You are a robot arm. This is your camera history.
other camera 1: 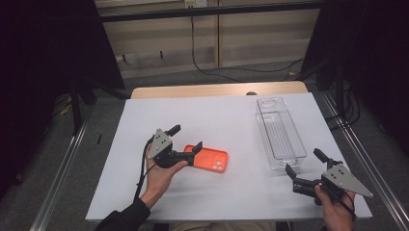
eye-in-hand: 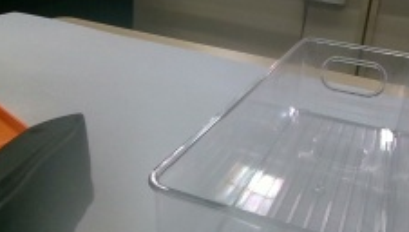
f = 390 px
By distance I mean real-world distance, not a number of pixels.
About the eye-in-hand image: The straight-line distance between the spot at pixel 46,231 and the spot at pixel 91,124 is 11 inches.
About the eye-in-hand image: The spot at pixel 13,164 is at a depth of 3 inches.
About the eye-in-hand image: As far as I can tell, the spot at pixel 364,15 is 55 inches from the camera.
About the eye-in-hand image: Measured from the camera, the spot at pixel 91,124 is 14 inches away.
